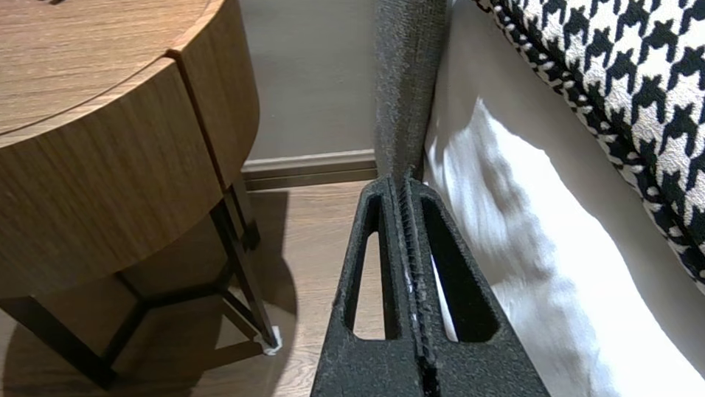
In this picture, how far from the camera is point [554, 273], in centimeters?
=> About 32.0 cm from the camera.
In this picture, how far from the camera is point [63, 177], in centimeters?
=> About 32.1 cm from the camera.
In this picture, how far from the camera is point [168, 210], in centimeters?
=> About 40.2 cm from the camera.
